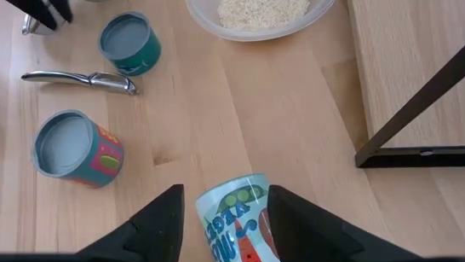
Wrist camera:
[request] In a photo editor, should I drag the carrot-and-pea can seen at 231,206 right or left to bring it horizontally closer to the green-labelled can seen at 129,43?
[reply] Left
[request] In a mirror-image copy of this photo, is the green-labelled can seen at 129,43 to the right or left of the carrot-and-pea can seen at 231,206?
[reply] Right
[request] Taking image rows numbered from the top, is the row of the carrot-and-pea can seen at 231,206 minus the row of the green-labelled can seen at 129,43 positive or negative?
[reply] Positive
